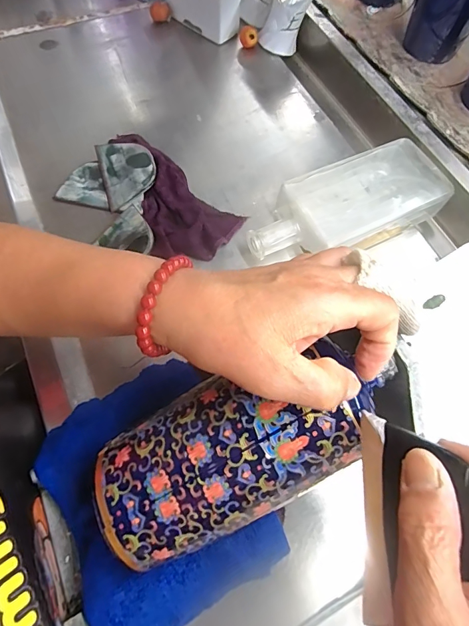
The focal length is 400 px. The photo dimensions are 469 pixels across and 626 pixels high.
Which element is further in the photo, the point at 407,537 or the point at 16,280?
the point at 16,280

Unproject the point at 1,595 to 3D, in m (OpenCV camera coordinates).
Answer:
(-0.118, 0.140, 0.227)

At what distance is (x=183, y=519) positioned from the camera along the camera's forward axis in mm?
231

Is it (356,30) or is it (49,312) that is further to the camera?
(356,30)

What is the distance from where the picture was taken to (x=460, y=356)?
33.8 centimetres

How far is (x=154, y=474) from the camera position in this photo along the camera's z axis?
9.15 inches

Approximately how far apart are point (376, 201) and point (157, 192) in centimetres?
23.3

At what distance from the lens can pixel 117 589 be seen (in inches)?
10.64

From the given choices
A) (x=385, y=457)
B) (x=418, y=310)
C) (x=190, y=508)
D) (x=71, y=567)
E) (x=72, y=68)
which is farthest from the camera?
(x=72, y=68)

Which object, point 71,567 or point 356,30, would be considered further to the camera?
point 356,30

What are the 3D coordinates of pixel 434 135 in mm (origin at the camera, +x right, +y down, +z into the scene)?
(240, -214, 443)

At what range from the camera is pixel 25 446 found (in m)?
0.315

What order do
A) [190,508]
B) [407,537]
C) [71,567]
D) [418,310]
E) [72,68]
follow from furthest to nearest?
1. [72,68]
2. [418,310]
3. [71,567]
4. [190,508]
5. [407,537]

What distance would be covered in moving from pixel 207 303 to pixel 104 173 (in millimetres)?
304

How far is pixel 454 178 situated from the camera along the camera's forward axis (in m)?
0.419

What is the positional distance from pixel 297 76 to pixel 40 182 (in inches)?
15.49

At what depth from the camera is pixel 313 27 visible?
52.9 centimetres

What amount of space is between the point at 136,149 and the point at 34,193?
12.2 centimetres

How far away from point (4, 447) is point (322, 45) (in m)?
0.624

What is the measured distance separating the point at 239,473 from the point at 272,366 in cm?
7.4

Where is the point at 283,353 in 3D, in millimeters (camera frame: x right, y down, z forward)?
(22, 17, 186)

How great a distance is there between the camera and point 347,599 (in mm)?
319

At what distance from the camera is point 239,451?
225 millimetres
